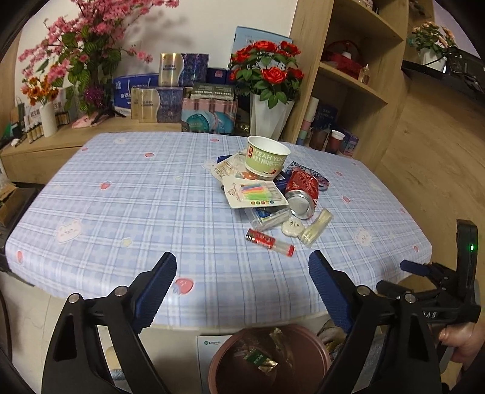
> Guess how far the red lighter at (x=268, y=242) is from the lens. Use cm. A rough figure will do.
Approximately 30 centimetres.
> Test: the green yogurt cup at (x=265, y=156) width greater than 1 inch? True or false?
true
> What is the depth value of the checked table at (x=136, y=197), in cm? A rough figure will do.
Looks like 33 centimetres.
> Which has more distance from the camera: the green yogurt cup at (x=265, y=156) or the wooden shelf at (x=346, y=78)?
It would be the wooden shelf.
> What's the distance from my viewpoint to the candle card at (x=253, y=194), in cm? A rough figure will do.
Maybe 31 centimetres.
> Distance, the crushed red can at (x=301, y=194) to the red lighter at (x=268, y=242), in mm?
My estimate is 114 millimetres.
